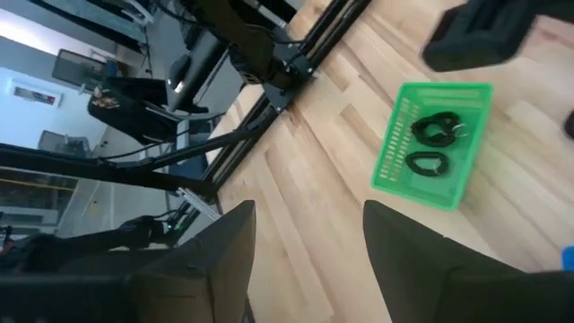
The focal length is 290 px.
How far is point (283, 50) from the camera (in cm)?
64.5
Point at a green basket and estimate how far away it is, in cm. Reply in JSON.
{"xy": [425, 99], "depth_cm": 40.7}
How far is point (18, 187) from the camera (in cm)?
487.9
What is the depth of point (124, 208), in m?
4.019
